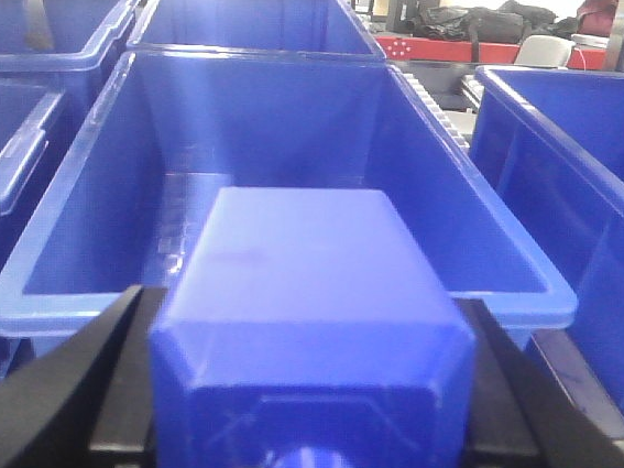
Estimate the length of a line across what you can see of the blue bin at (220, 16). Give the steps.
True size ~ 34.2 cm
Opposite edges: (142, 13), (361, 23)
Size in the image = sqrt((361 - 142)**2 + (23 - 13)**2) = 219 px
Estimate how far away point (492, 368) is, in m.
0.090
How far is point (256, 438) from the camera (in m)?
0.067
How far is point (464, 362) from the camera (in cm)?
7.0
